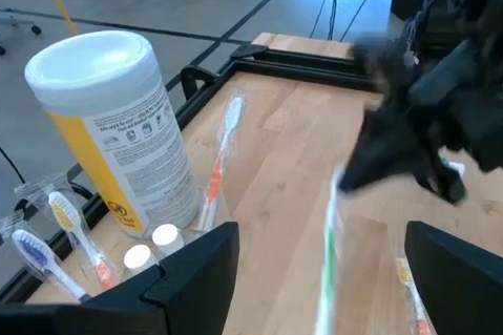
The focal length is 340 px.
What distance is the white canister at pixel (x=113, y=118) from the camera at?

~0.289m

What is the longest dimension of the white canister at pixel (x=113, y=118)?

~0.221m

